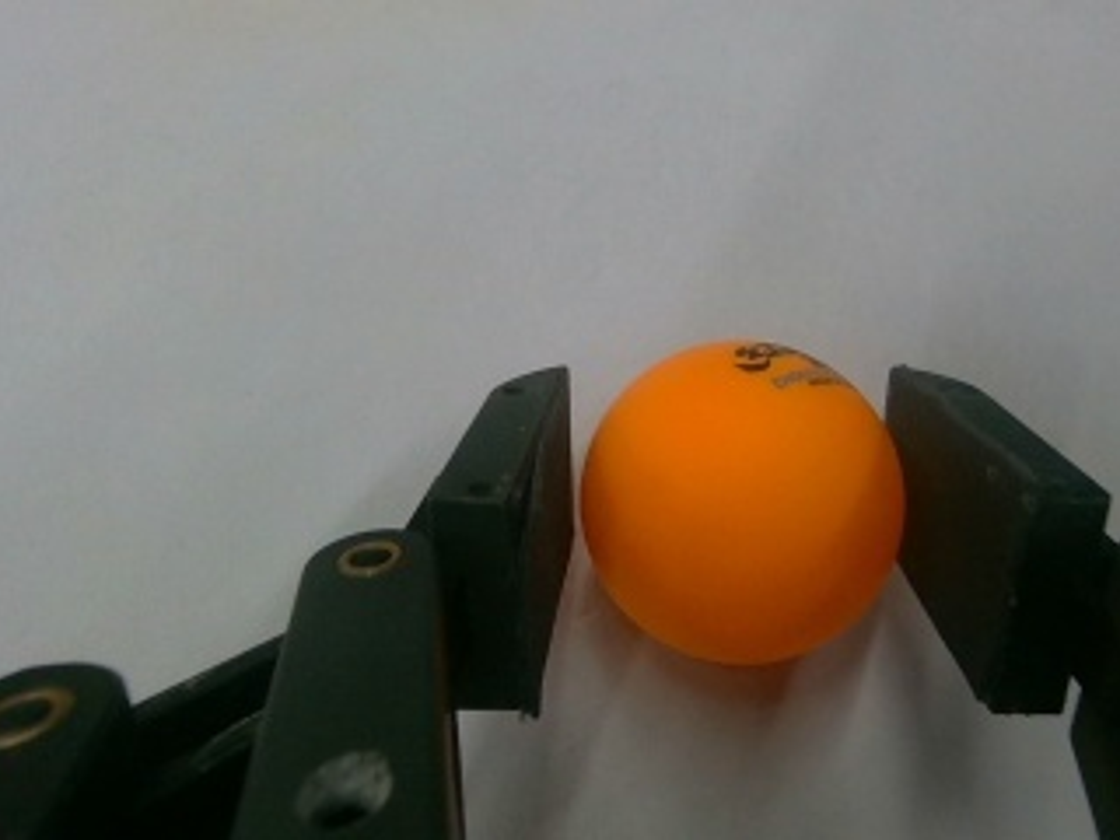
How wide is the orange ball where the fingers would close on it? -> 3.4 centimetres
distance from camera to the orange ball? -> 7.1 centimetres
